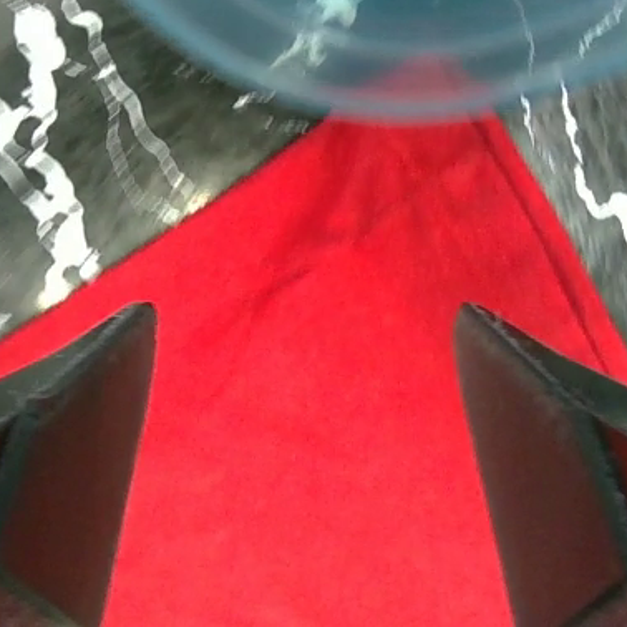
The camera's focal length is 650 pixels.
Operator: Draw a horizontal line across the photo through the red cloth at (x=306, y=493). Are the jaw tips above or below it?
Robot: above
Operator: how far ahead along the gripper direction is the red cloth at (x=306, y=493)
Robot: approx. 1.0 cm
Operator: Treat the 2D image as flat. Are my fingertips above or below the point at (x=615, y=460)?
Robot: above
